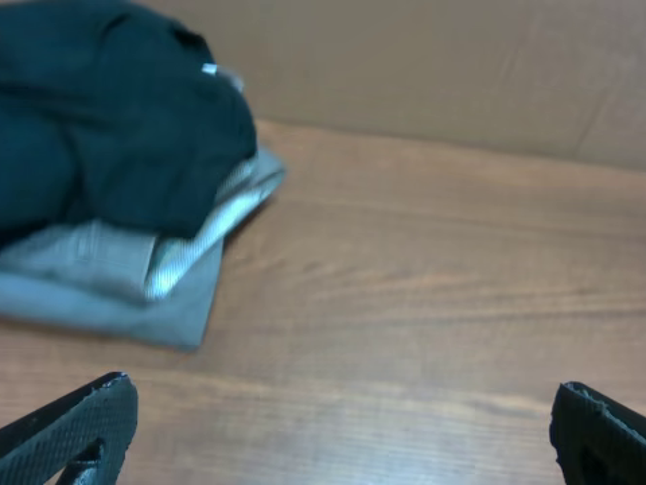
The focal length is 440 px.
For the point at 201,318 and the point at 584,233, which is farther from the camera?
the point at 584,233

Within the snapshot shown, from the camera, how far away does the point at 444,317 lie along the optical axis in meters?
0.368

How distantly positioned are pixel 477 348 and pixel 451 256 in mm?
106

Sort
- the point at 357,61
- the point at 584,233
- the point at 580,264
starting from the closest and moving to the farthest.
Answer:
1. the point at 580,264
2. the point at 584,233
3. the point at 357,61

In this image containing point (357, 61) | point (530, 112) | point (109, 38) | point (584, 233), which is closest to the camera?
point (109, 38)

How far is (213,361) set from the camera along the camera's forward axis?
31.5 centimetres

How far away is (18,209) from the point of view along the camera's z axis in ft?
0.917

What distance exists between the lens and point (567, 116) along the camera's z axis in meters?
0.570

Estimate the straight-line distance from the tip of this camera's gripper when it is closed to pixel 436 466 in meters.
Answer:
0.222

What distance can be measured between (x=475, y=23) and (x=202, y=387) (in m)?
0.476

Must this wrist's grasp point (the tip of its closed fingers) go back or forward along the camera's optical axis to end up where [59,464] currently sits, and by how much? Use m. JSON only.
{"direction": "back", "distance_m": 0.021}

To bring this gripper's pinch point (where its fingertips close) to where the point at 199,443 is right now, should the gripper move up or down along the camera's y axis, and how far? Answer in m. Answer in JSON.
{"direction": "down", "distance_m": 0.091}

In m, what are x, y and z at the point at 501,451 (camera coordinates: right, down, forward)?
(0.121, 0.141, 0.287)

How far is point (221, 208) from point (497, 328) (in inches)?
10.06

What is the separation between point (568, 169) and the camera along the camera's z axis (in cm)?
58.2

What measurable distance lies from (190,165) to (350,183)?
0.728ft

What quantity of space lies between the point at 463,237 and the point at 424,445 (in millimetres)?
229

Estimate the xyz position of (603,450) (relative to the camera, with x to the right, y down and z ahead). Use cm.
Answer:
(5.0, 3.7, 7.5)

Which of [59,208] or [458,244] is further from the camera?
[458,244]

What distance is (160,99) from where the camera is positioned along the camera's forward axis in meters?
0.336

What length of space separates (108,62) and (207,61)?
0.088 m

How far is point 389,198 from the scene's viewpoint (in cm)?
48.5

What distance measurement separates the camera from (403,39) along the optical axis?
50.9 centimetres

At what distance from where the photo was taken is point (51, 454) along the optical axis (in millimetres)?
72

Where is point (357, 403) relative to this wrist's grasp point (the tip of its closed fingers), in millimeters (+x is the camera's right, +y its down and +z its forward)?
(20, 78, 207)

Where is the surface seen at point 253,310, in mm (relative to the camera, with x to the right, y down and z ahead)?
(-55, 54, 352)

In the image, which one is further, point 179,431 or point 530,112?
point 530,112
